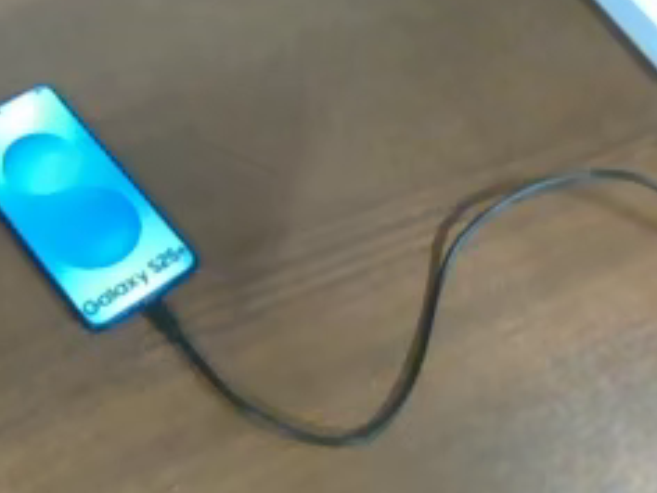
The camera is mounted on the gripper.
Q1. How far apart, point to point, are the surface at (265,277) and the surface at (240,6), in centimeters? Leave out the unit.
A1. 21

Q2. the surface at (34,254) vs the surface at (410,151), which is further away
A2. surface at (410,151)

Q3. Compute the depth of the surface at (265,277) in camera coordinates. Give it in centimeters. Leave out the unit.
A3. 52

